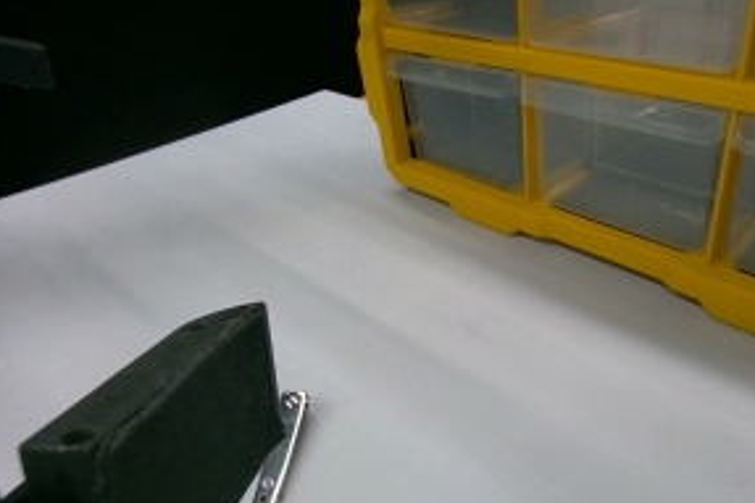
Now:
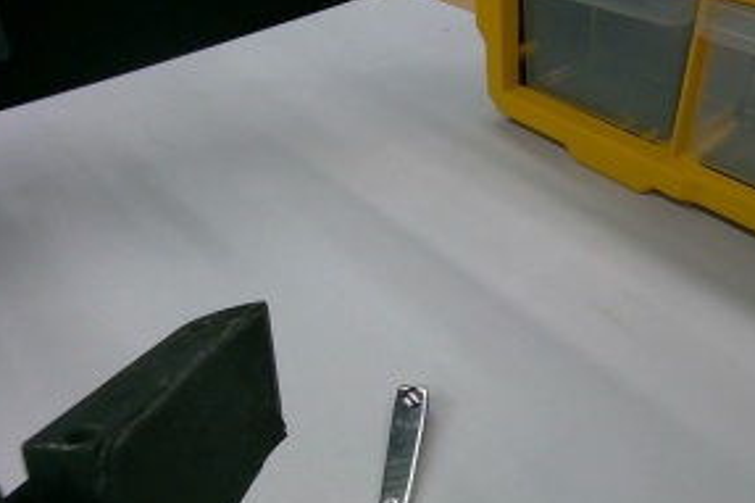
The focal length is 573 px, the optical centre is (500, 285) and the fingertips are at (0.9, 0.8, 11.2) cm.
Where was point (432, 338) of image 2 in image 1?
[320, 358]
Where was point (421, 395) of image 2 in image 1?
[300, 397]
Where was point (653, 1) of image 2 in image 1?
[488, 81]
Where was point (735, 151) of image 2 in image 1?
[580, 194]
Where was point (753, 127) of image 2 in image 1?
[600, 176]
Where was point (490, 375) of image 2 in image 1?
[366, 382]
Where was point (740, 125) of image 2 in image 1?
[589, 175]
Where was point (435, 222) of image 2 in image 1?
[334, 272]
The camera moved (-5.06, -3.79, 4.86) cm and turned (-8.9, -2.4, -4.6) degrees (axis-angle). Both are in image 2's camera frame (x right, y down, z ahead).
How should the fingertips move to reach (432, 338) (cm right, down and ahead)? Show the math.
Match in image 1: (320, 358)
Lens distortion: small
Without the rotation = (320, 358) rotated by (8.9, 2.4, 4.6) degrees = (345, 255)
Disparity in x = 345 - 432 = -87 px
Pixels from centre = 345 - 500 = -155 px
Depth = (focal length * move right - pixels from centre * move ahead) / disparity = (573 * (-5.06) - (-155) * 4.86) / (-87) = (-2899.38 - (-753.3)) / (-87) = -2146.08 / (-87) = 24.7 cm
Right of the camera = (x - centre x) * depth / focal length = (432 - 500) * 24.7 / 573 = -2.9 cm
Down from the camera = (y - centre y) * depth / focal length = (338 - 285) * 24.7 / 573 = 2.3 cm
Offset = (right, down, depth) - fingertips = (-2.9, 2.3, 24.7) - (0.9, 0.8, 11.2) = (-3.8, 1.5, 13.5) cm
Between the fingers? no
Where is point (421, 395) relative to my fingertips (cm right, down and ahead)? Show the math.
Match in image 1: (300, 397)
Lens distortion: small
Without the rotation = (300, 397) rotated by (8.9, 2.4, 4.6) degrees = (325, 291)
Disparity in y = 291 - 395 = -104 px
Pixels from centre = 291 - 285 = 6 px
Depth = (focal length * move down - pixels from centre * move ahead) / disparity = (573 * (-3.79) - 6 * 4.86) / (-104) = (-2171.67 - 29.16) / (-104) = -2200.83 / (-104) = 21.2 cm
Right of the camera = (x - centre x) * depth / focal length = (421 - 500) * 21.2 / 573 = -2.9 cm
Down from the camera = (y - centre y) * depth / focal length = (395 - 285) * 21.2 / 573 = 4.1 cm
Offset = (right, down, depth) - fingertips = (-2.9, 4.1, 21.2) - (0.9, 0.8, 11.2) = (-3.8, 3.3, 10.0) cm
Between the fingers? no
